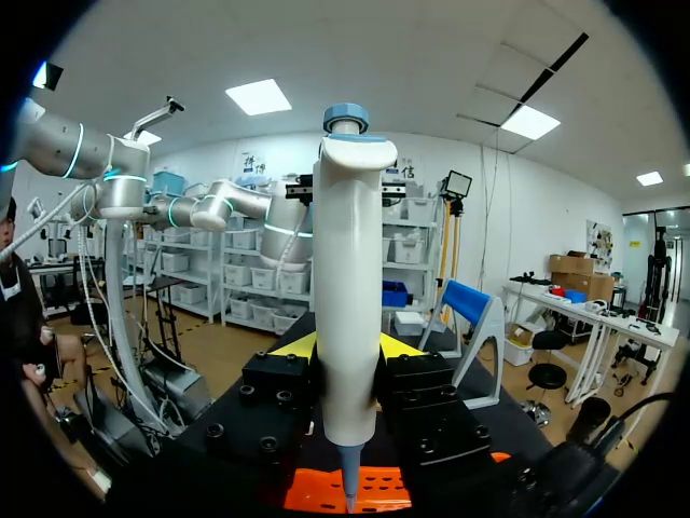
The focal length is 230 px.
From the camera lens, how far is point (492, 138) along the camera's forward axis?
2.292m

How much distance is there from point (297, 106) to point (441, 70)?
1618mm

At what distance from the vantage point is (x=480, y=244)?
101.45 inches

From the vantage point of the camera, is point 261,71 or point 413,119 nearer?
point 261,71

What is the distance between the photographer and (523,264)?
252.3 cm

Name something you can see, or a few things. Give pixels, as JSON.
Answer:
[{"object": "pipette", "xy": [345, 280]}, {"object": "orange bin", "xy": [378, 492]}]

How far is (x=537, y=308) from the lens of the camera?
2403 mm

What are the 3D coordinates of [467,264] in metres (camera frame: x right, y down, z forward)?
(1.485, 0.158, 2.598)

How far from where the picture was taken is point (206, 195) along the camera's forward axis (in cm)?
68.6

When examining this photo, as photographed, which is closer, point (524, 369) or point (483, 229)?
point (524, 369)

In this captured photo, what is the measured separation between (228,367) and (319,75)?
2.727m

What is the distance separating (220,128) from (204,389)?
318.8 centimetres

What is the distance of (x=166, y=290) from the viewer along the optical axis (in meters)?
2.587

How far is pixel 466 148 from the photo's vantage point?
257.9cm

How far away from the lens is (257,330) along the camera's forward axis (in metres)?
2.438

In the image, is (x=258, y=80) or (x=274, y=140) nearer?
(x=258, y=80)

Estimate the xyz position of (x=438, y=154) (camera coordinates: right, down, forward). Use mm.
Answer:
(1158, -1272, 2622)

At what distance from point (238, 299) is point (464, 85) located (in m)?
3.441
